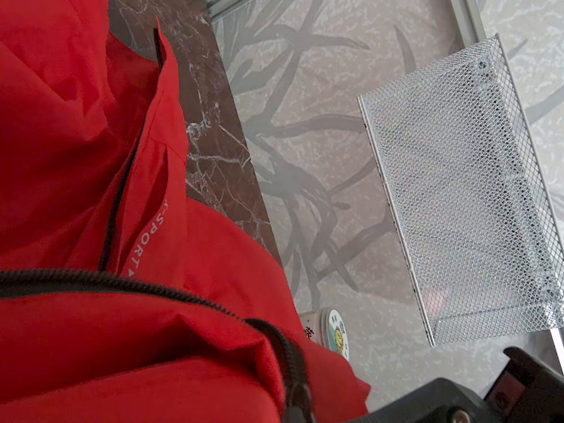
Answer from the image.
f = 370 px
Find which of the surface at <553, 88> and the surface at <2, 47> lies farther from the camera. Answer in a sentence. Of the surface at <553, 88> and the surface at <2, 47>, the camera is farther from the surface at <553, 88>.
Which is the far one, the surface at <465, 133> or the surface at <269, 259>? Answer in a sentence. Seen from the camera, of the surface at <465, 133> and the surface at <269, 259> the further one is the surface at <465, 133>.
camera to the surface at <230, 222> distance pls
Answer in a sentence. From the lens, the surface at <230, 222> is about 16.3 inches away.
